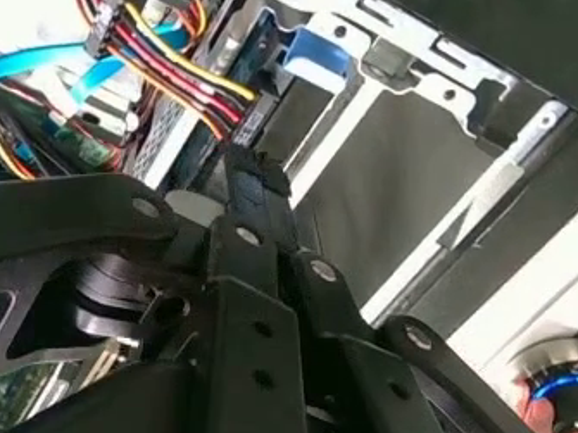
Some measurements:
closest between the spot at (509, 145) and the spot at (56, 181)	spot at (56, 181)
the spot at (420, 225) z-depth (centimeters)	25.8
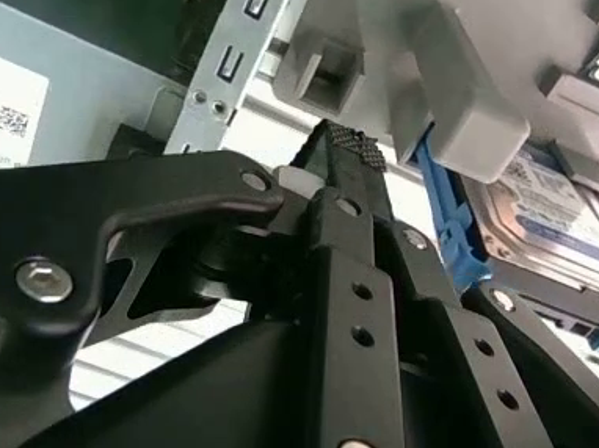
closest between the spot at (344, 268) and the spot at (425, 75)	spot at (344, 268)
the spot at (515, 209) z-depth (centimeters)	28.7
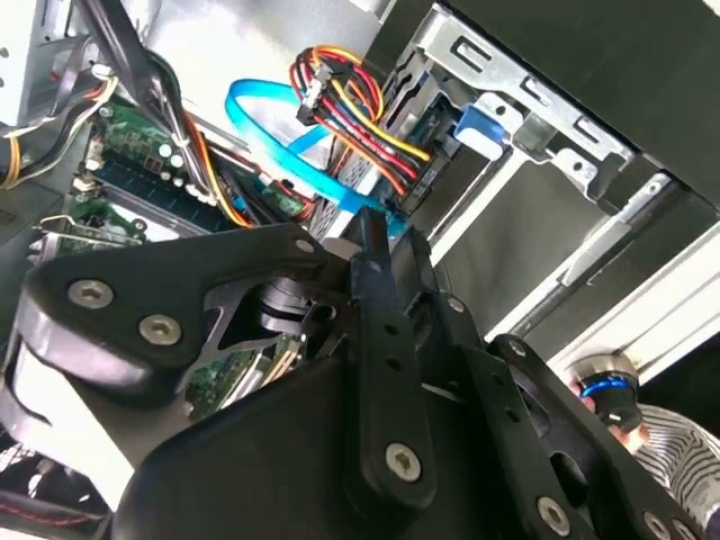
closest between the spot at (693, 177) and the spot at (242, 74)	spot at (693, 177)
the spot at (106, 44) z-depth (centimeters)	17.6
